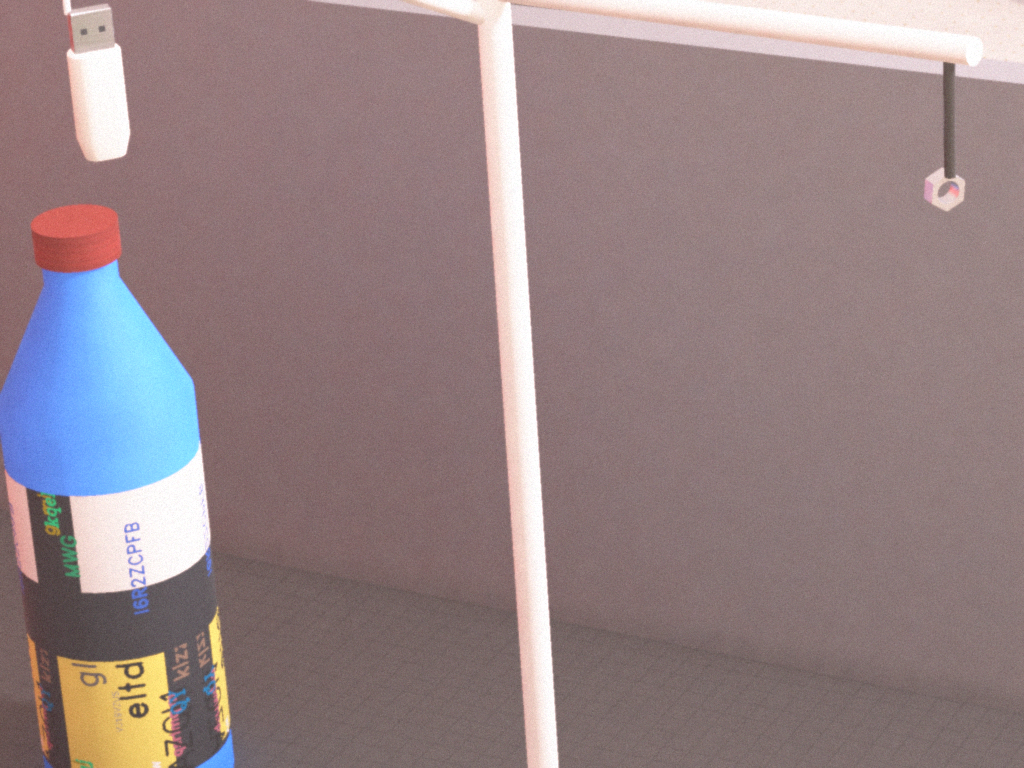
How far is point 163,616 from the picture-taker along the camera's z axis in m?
1.262

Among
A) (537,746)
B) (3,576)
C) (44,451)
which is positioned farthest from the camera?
(3,576)

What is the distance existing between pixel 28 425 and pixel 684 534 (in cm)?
28.3

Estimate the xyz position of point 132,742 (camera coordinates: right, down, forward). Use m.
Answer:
(-0.136, 0.128, 1.277)

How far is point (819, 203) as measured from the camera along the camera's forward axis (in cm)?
129.7

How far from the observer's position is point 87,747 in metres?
1.281

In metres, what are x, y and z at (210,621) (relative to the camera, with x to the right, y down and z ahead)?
(-0.109, 0.086, 1.284)

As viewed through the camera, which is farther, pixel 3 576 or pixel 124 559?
pixel 3 576

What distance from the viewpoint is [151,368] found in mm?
1238

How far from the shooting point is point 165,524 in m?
1.250

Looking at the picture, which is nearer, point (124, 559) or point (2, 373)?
point (124, 559)

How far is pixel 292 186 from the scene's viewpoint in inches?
55.42

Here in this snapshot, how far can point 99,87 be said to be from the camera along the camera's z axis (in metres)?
1.012

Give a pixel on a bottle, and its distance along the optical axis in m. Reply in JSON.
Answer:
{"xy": [110, 519], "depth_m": 1.240}

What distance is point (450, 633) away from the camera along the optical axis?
1404 mm

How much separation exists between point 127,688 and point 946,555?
30.9 cm

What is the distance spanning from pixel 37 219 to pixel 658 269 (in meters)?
0.245

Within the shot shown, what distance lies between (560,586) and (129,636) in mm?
227
